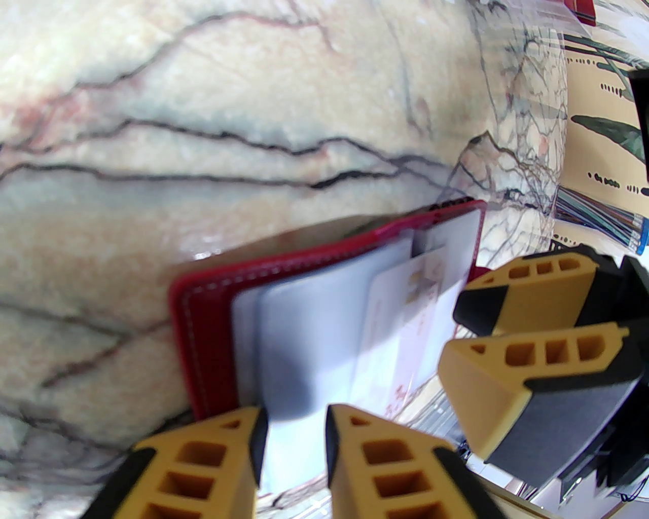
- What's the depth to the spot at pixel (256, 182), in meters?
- 0.072 meters
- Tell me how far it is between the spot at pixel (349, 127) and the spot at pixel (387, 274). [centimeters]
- 4.5 centimeters
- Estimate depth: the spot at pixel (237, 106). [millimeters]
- 63 millimeters
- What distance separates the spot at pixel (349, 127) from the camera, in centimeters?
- 8.4 centimeters
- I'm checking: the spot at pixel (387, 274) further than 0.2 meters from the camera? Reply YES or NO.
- NO
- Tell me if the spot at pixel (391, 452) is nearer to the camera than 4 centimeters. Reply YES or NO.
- NO
